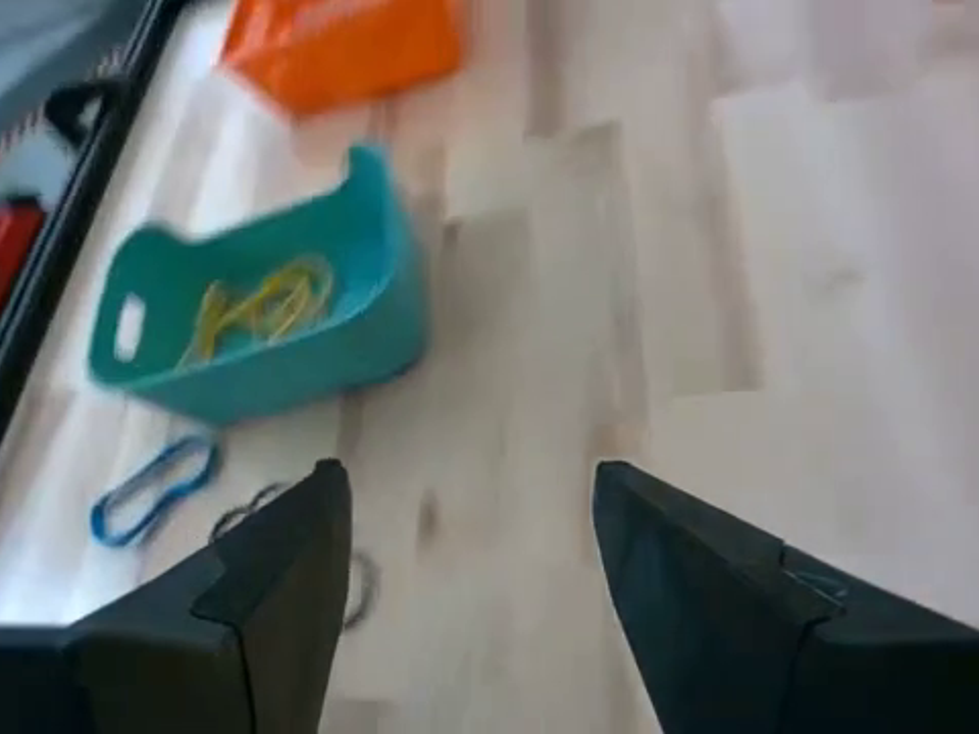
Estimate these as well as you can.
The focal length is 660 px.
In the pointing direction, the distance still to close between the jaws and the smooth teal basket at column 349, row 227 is 0.23 meters.
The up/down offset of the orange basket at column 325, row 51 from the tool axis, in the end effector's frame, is 0.10 meters up.
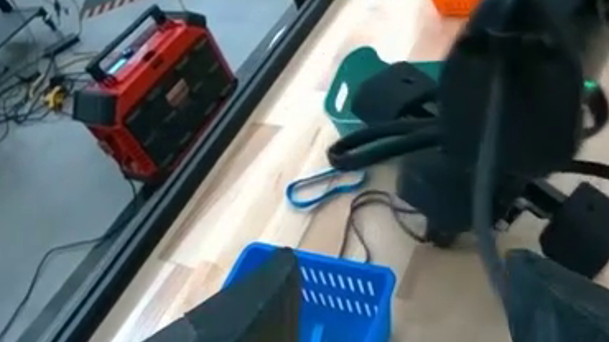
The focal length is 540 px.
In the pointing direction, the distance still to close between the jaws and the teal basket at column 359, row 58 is 0.40 meters.
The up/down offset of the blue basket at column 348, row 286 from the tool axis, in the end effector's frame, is 0.13 meters down.
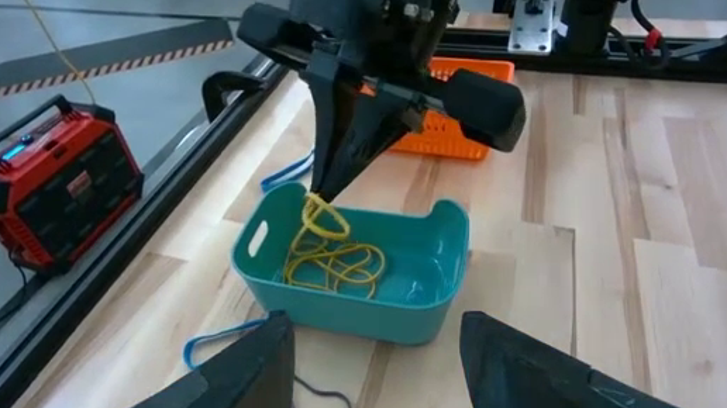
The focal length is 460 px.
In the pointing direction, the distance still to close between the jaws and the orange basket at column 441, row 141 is 0.36 meters.
